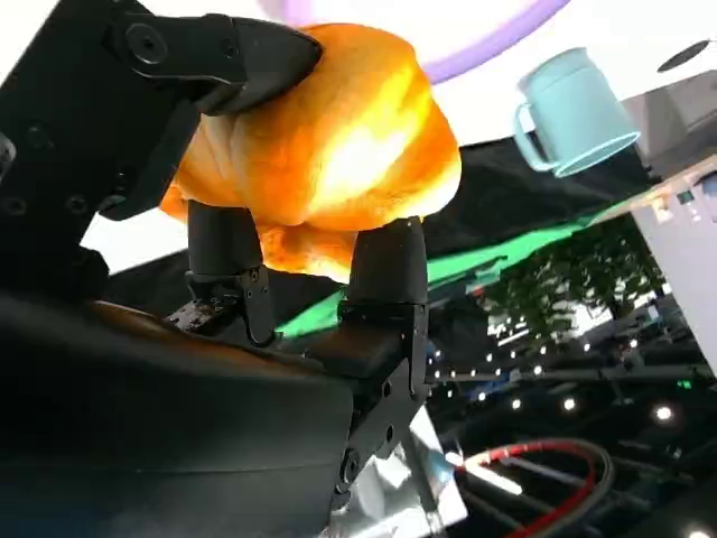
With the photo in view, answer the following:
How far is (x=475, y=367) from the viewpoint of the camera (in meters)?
5.495

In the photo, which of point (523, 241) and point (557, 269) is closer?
point (523, 241)

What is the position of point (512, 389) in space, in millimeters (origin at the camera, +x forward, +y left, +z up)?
(5277, -1850, -1402)

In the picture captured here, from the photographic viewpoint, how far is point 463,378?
5.491 m

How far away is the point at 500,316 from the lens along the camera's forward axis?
3801 mm

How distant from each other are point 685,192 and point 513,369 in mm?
3771

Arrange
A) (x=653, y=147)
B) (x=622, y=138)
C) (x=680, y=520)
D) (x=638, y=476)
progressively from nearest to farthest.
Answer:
1. (x=622, y=138)
2. (x=653, y=147)
3. (x=680, y=520)
4. (x=638, y=476)

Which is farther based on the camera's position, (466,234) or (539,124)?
(466,234)

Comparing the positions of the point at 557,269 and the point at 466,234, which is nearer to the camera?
the point at 466,234

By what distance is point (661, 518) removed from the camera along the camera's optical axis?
10.689 ft

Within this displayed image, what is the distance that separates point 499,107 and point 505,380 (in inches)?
210.38

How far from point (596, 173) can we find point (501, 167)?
0.199 meters

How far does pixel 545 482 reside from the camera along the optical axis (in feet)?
14.468

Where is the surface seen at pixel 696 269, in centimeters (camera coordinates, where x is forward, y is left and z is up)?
(201.2, -156.2, 1.8)

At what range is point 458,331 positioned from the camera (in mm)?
3075

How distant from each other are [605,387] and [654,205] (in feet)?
12.139

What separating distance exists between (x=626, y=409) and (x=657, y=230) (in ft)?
11.681

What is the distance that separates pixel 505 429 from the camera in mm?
5156

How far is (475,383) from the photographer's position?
17.789 ft

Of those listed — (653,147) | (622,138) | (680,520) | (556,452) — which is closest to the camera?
(622,138)

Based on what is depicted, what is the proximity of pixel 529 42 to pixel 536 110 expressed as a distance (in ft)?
0.250

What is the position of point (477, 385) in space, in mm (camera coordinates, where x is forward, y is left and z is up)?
(5410, -1465, -1380)

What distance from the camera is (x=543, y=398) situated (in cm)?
514.1
